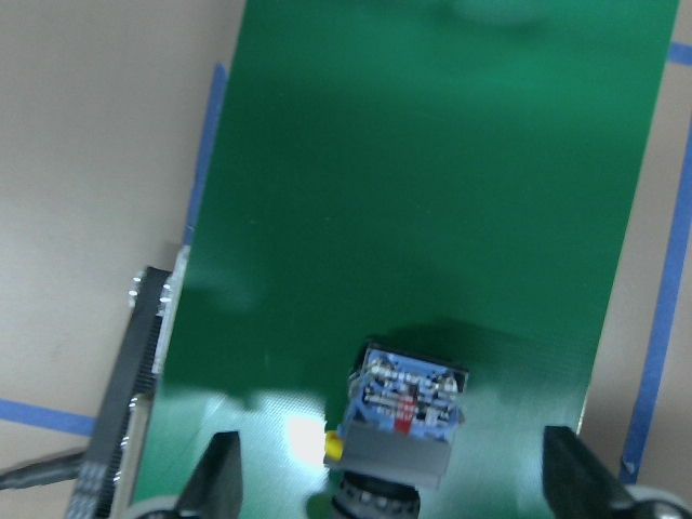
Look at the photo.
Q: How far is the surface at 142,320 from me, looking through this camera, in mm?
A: 207 mm.
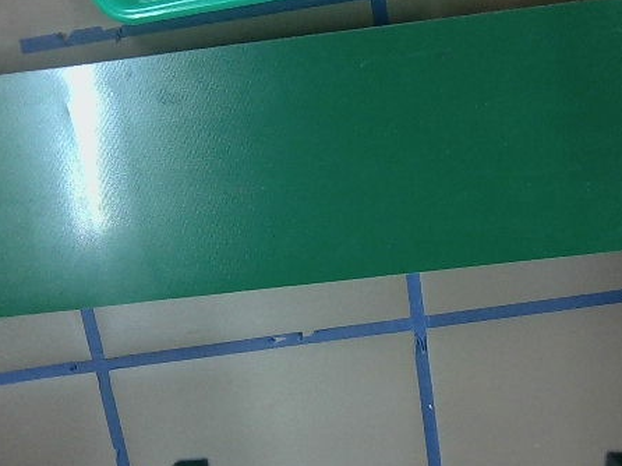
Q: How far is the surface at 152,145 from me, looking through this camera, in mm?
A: 399 mm.
